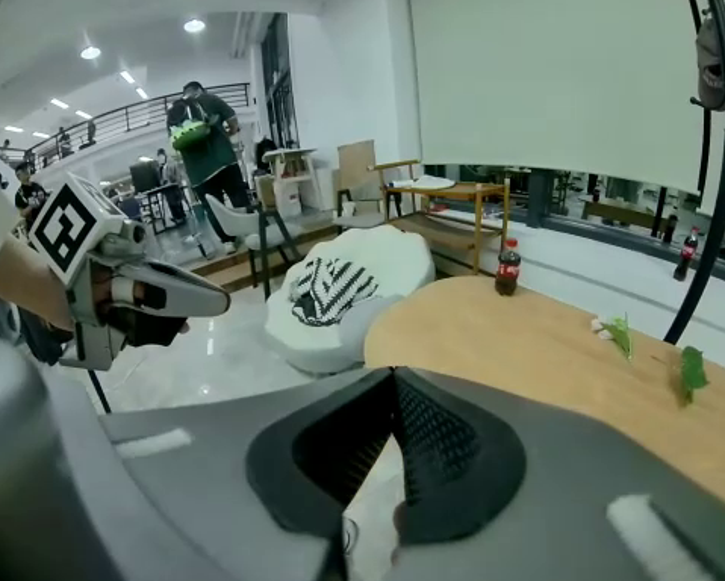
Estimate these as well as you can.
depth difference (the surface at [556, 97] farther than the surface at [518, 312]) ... 121mm
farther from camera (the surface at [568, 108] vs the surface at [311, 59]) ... the surface at [311, 59]
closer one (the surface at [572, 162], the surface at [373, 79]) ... the surface at [572, 162]
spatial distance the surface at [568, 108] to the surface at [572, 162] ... 268mm
